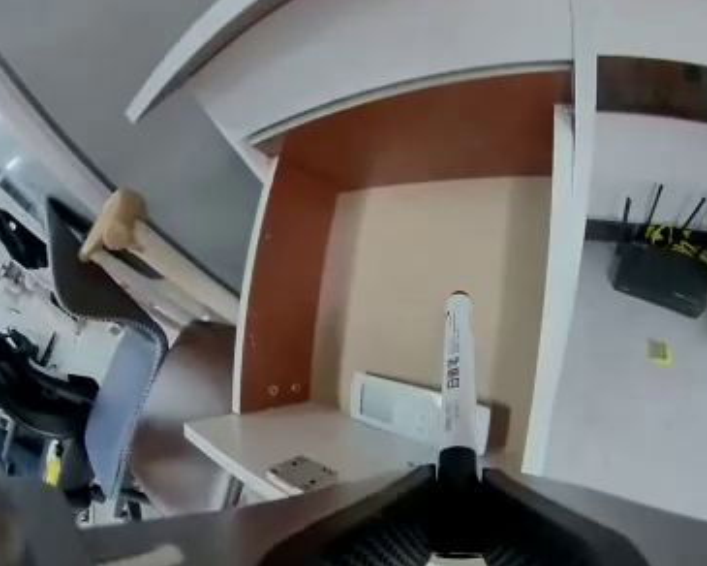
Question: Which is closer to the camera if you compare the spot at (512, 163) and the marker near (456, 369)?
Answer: marker near (456, 369)

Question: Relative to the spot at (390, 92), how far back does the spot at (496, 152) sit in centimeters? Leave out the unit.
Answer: 3.2

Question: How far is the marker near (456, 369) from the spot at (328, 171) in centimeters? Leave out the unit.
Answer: 28.2

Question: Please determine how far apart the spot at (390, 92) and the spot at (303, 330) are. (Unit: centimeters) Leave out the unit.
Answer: 26.0

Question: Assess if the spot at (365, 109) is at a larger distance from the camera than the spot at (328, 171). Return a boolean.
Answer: false

